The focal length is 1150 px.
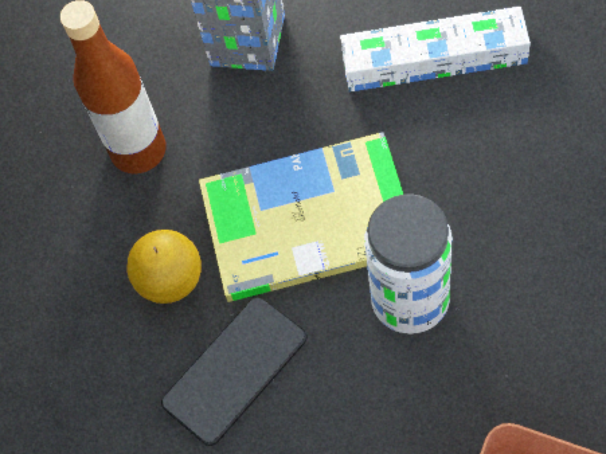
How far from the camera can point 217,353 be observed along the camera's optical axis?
1.08m

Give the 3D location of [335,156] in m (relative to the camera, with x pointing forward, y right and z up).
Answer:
(1.156, 0.032, 0.071)

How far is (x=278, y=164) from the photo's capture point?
1.16 m

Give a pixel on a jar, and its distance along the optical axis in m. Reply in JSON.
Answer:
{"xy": [409, 262], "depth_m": 0.947}

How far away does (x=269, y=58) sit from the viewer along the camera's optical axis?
120.7 centimetres

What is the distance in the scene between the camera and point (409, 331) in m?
1.07

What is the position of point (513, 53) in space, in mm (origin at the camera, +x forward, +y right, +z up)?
(1180, 215, 178)

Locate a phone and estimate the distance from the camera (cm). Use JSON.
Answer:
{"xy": [234, 371], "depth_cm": 107.4}

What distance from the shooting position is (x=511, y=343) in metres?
1.07

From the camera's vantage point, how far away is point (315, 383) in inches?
42.11

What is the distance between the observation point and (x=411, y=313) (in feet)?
3.38

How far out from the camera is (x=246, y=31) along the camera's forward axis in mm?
1170
